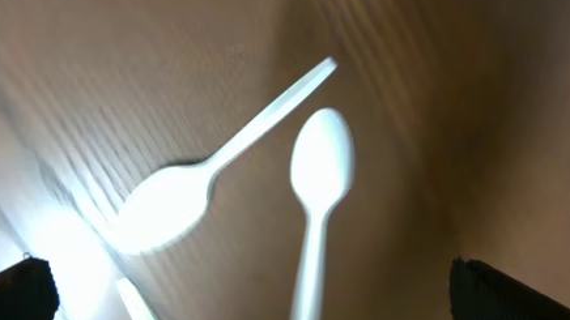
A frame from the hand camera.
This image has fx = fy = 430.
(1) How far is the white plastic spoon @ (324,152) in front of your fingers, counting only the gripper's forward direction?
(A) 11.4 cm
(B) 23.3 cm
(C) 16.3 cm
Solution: C
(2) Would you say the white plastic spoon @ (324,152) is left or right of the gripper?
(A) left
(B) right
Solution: B
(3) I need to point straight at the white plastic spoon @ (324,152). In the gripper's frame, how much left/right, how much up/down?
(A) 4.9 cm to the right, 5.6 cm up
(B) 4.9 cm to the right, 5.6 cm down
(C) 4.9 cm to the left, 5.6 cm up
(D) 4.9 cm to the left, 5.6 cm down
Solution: B
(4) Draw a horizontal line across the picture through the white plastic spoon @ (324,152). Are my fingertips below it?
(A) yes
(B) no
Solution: A
